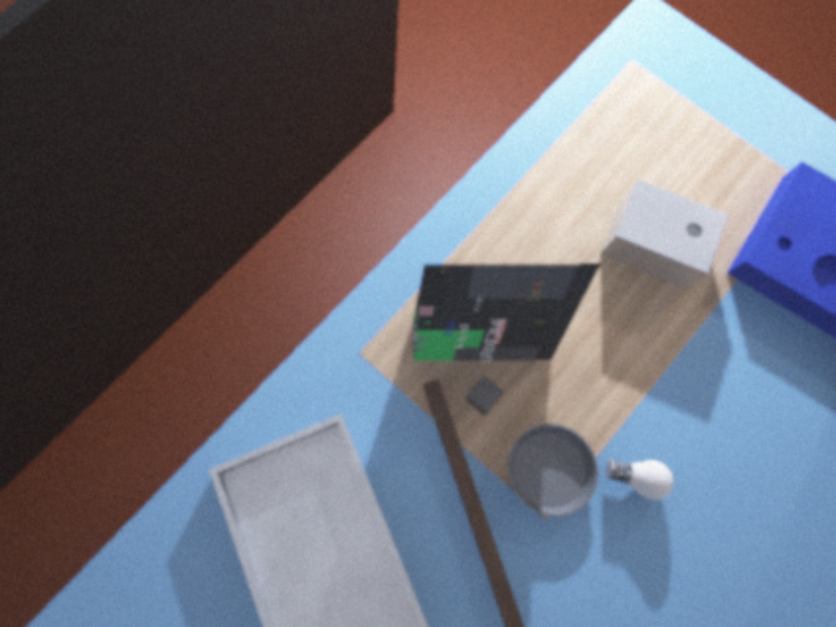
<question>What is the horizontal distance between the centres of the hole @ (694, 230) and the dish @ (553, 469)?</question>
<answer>0.23 m</answer>
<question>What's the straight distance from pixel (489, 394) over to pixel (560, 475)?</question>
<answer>0.09 m</answer>
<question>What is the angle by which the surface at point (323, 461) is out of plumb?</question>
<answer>90 deg</answer>
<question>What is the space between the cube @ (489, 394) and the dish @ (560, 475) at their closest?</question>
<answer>0.03 m</answer>
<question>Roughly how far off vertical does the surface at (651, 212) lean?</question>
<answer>90 deg</answer>
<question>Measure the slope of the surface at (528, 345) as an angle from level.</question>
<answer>76 deg</answer>
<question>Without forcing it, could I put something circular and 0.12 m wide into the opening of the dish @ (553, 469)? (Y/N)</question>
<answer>N</answer>
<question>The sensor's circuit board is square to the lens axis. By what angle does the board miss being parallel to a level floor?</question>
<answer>16 deg</answer>
